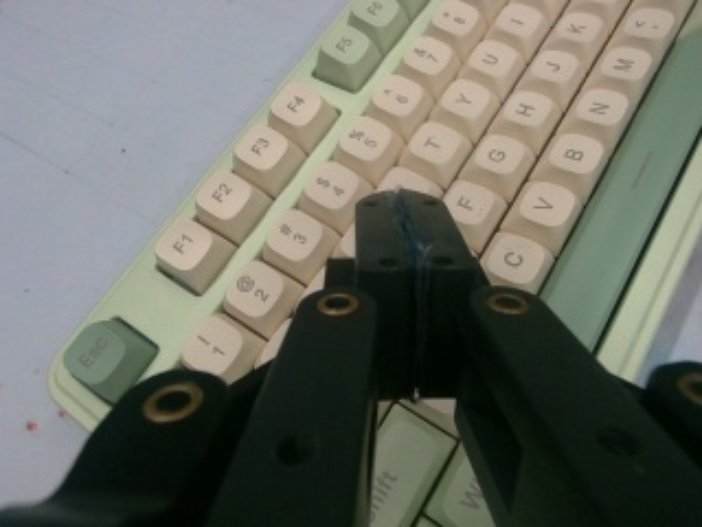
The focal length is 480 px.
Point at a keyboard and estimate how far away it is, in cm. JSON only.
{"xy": [556, 113], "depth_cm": 14.7}
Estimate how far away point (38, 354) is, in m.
0.177
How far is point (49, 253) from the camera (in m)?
0.198
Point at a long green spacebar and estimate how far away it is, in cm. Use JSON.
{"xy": [582, 290], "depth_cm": 12.2}
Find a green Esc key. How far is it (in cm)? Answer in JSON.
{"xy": [110, 354], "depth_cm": 12.8}
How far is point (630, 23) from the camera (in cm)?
15.3
